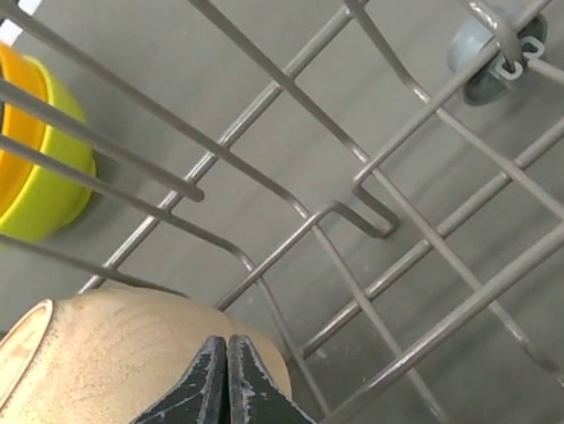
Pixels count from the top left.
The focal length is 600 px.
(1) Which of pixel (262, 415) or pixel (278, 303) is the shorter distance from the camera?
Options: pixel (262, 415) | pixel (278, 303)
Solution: pixel (262, 415)
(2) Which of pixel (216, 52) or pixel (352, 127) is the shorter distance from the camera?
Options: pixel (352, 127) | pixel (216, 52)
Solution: pixel (352, 127)
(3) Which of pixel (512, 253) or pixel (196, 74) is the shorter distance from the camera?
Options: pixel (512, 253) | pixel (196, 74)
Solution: pixel (512, 253)
